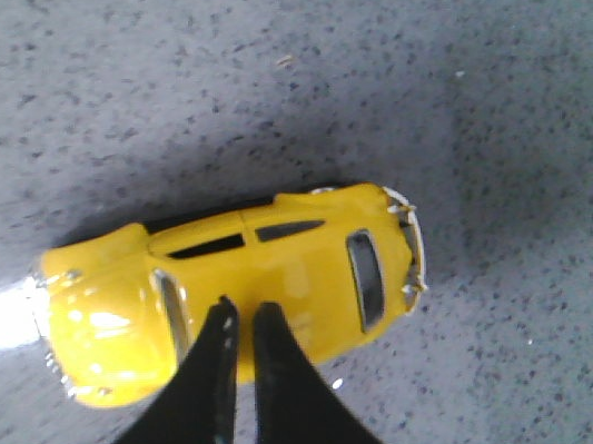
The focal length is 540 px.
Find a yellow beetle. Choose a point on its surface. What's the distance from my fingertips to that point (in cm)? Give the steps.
Where the fingertips would meet: at (244, 344), depth ≈ 11.7 cm
Yellow beetle: at (124, 297), depth ≈ 13.0 cm
Ahead = object depth − fingertip depth = 13.0 − 11.7 = 1.3 cm
Right of the fingertips ≈ -2.9 cm
Down from the fingertips ≈ -0.8 cm
Total distance = √(ahead² + right² + down²) = √(1.3² + (-2.9)² + (-0.8)²) = 3.3 cm
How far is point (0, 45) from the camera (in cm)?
15.5
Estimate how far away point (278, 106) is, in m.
0.166
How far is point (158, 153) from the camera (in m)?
0.164
